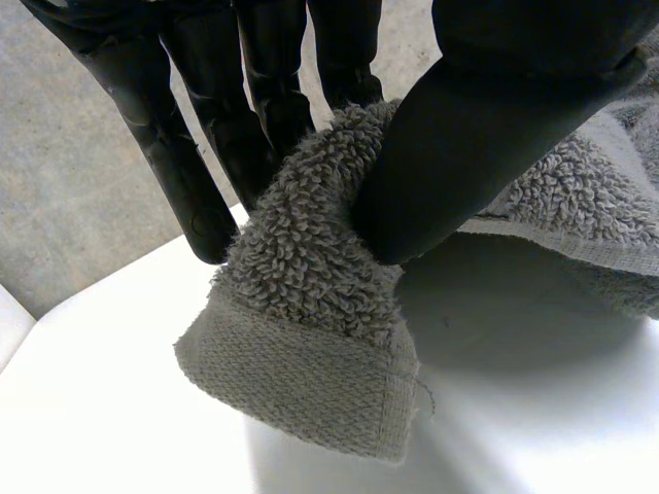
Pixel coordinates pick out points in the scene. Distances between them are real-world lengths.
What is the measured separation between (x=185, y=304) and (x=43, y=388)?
0.532 ft

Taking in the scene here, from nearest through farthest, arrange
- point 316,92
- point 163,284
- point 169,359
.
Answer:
point 169,359 < point 163,284 < point 316,92

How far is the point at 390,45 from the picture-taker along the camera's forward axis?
69.5cm

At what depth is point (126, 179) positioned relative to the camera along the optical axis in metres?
0.62

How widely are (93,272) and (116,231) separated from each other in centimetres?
7.8

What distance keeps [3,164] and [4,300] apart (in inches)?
7.67

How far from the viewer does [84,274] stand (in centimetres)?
63.8

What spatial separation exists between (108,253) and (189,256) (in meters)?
0.18

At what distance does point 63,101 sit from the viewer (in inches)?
22.10

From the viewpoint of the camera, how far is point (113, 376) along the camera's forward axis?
37.6 centimetres

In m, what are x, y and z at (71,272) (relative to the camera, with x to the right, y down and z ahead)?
(-0.407, 0.034, 0.630)

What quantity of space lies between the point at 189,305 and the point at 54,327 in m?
0.26

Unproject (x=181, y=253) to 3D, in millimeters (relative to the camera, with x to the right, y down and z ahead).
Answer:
(-217, 5, 589)

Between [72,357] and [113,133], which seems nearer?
[72,357]

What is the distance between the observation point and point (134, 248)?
652mm

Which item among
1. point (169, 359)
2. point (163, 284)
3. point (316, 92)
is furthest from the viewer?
point (316, 92)

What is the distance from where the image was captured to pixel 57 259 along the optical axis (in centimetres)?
61.8

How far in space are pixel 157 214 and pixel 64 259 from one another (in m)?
0.15

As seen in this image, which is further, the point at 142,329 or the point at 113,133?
the point at 113,133

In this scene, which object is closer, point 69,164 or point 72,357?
point 72,357

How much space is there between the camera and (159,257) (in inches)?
24.22

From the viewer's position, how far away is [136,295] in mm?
523

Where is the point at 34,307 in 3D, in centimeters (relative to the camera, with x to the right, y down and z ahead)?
(-45.9, 8.8, 62.2)
